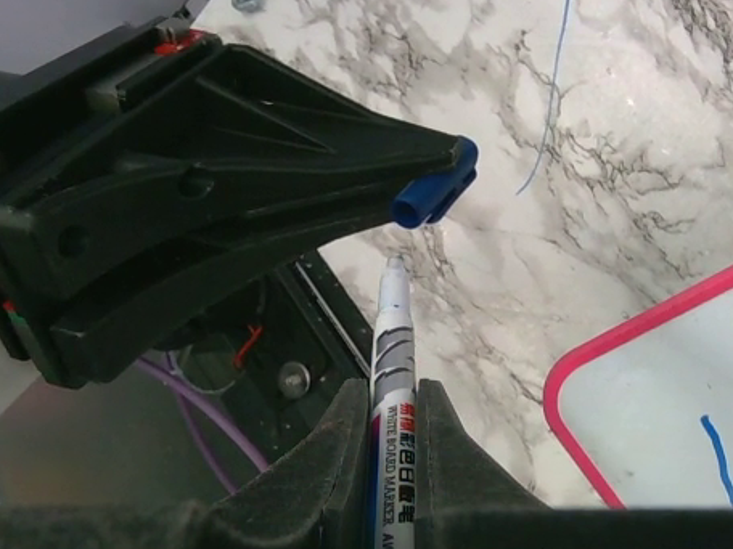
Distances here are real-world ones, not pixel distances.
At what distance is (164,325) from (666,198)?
31.3cm

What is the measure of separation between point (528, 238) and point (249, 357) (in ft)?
0.833

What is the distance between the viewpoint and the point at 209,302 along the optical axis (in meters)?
0.188

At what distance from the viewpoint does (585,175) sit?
39.9 cm

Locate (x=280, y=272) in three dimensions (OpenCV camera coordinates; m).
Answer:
(-0.069, -0.002, 0.526)

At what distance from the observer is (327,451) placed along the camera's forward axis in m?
0.098

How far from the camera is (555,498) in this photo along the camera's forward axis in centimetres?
40.0

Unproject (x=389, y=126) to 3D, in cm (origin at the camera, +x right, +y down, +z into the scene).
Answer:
(0.8, -4.6, 20.0)

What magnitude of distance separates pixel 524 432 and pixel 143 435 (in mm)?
367

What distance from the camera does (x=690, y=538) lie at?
0.031m

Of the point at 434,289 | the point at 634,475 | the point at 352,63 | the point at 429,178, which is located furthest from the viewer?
the point at 352,63

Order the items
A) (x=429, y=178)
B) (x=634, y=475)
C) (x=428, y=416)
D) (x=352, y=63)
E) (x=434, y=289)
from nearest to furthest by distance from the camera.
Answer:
(x=428, y=416) < (x=429, y=178) < (x=634, y=475) < (x=434, y=289) < (x=352, y=63)

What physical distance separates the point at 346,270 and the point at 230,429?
17.4cm

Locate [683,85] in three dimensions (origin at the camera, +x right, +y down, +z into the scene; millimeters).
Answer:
(192, -115, 370)

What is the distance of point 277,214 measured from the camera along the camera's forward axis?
0.186 metres

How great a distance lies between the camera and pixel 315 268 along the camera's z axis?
0.518 m

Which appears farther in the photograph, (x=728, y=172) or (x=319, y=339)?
(x=319, y=339)

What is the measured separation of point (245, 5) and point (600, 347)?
0.448 metres

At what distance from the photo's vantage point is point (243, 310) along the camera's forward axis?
1.680 feet

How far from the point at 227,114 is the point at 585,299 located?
279 mm

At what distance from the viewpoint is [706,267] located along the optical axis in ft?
1.176

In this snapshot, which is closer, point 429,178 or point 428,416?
point 428,416
